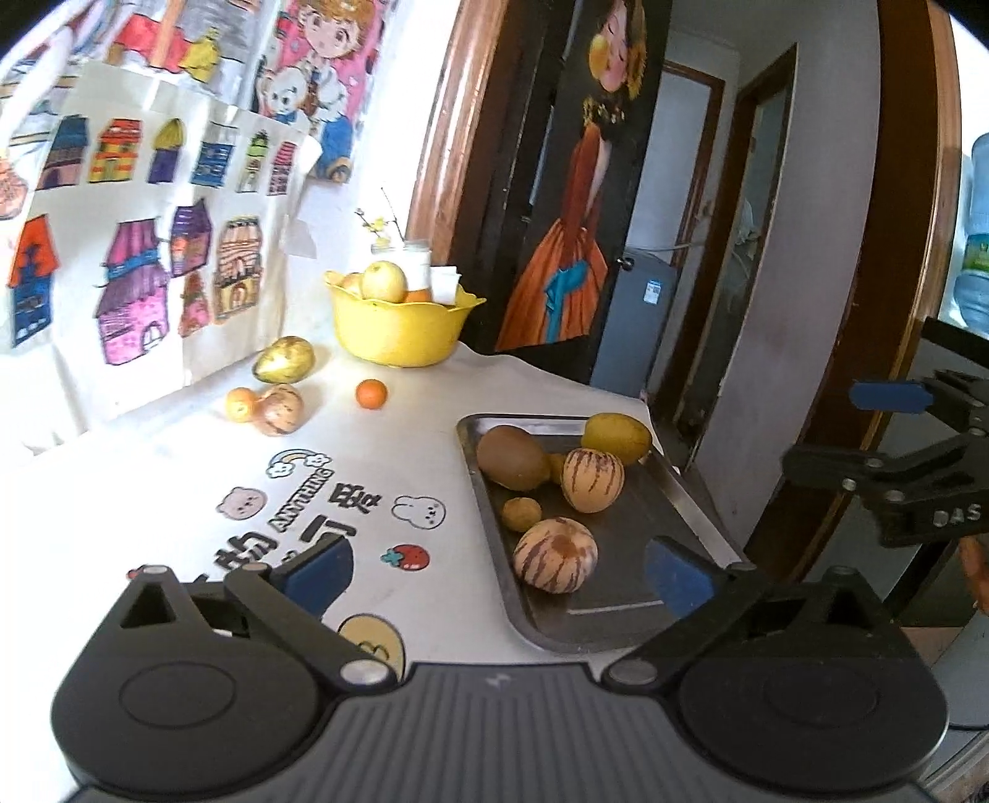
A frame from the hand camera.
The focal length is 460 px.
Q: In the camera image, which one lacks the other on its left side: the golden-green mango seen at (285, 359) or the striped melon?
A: the golden-green mango
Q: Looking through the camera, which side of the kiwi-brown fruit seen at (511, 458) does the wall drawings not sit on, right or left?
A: right
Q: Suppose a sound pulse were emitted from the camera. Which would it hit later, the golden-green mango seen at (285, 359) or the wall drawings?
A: the golden-green mango
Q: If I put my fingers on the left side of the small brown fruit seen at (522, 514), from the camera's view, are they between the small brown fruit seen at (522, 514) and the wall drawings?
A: yes
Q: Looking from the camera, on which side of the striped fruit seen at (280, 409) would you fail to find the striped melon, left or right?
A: left
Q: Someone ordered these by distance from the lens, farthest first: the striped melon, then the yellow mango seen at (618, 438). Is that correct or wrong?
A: wrong
